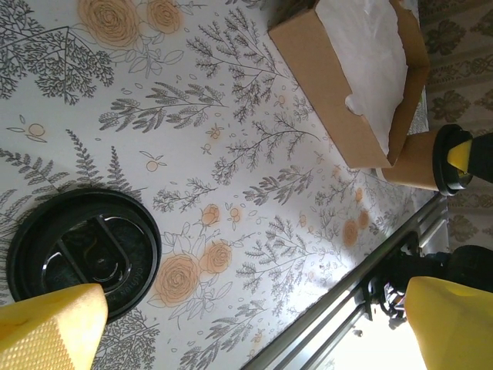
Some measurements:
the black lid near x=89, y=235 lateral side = left
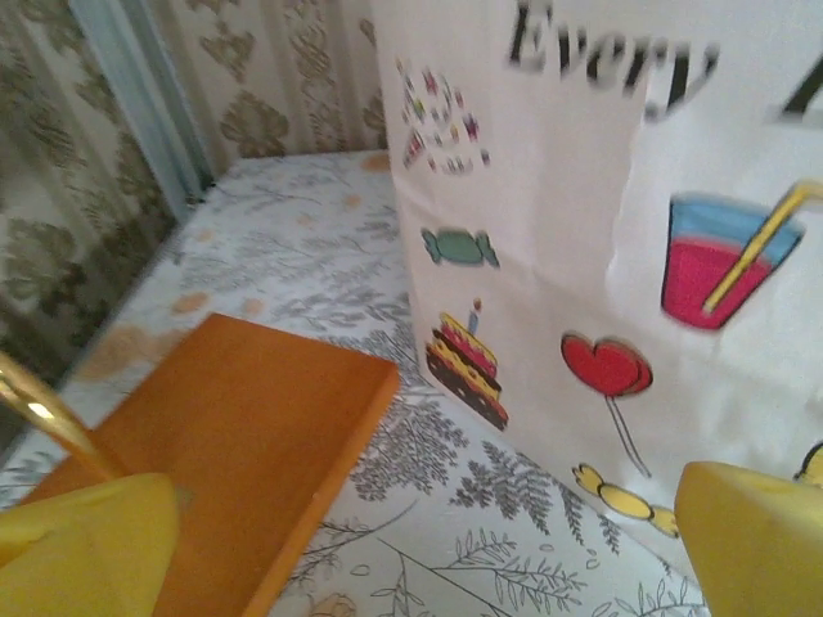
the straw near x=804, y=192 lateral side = right
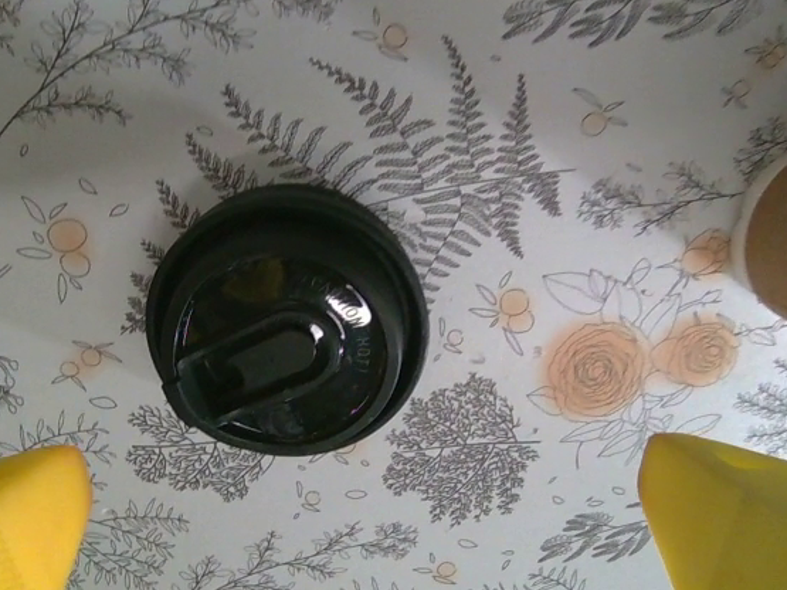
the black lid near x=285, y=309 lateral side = left
